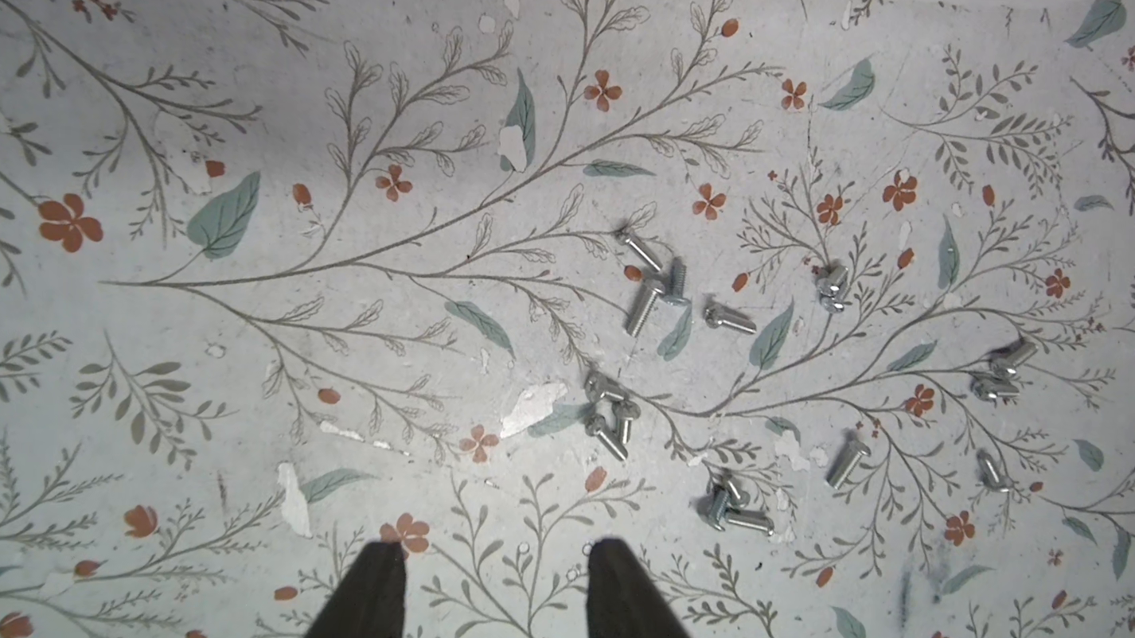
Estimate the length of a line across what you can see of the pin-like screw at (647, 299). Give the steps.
Physical size ~ 2.3 cm
Edge pixels: (630, 333), (657, 280)
Apparent size = sqrt((657 - 630)**2 + (333 - 280)**2) = 59 px
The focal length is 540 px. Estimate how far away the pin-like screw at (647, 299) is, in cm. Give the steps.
Distance from the camera = focal length * physical size / apparent size = 540 * 2.3 / 59 = 21.1 cm
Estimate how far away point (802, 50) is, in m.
0.22
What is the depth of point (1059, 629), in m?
0.29
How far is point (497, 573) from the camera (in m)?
0.22
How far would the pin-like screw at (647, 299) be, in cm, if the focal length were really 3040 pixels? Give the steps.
Distance from the camera = focal length * physical size / apparent size = 3040 * 2.3 / 59 = 118.5 cm
